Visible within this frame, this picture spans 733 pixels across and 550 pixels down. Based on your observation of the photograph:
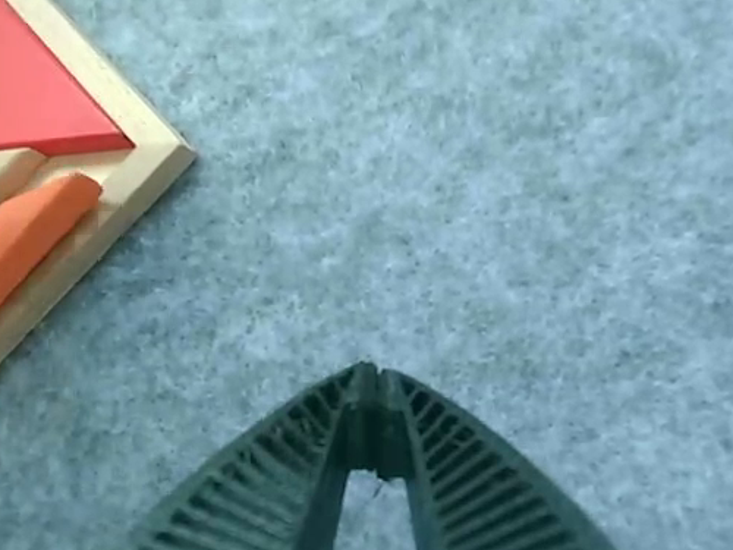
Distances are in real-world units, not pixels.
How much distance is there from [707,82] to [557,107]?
33mm

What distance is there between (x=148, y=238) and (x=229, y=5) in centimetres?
7.0

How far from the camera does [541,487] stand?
9.2 cm

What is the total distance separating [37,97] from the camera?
189mm

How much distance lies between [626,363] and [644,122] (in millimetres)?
54

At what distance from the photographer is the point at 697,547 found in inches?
4.85

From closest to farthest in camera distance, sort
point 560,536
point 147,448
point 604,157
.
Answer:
point 560,536 < point 604,157 < point 147,448

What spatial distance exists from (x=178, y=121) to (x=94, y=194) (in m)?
0.03

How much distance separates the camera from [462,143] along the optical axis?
157 millimetres

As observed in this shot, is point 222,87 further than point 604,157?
Yes

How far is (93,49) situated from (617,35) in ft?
0.46

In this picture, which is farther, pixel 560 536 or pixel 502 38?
pixel 502 38

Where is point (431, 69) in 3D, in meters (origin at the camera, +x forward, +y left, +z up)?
(0.164, -0.016, 0.052)

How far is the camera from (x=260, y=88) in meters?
0.18

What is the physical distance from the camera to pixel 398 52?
16.8 cm

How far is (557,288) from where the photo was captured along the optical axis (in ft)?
0.47

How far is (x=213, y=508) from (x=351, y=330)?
0.224 ft

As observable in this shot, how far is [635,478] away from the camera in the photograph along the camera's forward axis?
5.10 inches

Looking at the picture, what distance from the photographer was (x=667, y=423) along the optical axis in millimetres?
130

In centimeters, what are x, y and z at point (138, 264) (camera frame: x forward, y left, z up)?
(17.8, 5.9, 0.3)

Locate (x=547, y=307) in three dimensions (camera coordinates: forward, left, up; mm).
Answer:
(143, -40, -7)

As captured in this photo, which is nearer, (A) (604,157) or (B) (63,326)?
(A) (604,157)

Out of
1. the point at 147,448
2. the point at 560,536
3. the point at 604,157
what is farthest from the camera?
the point at 147,448
